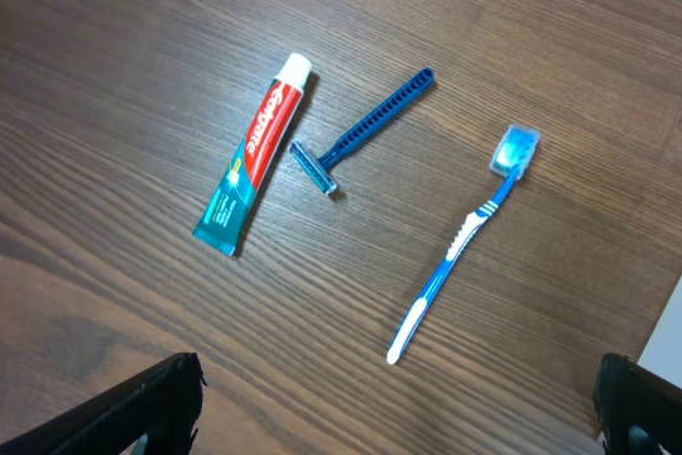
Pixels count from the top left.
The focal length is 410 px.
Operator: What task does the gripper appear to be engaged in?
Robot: Picking up or sorting toiletries
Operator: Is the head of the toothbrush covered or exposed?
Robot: Covered by a clear cap
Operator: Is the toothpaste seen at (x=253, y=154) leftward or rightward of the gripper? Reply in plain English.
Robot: In the photo, the toothpaste seen at (x=253, y=154) is found to the left of the gripper.
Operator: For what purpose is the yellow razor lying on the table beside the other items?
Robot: The razor is blue, not yellow; its purpose is presumably shaving.
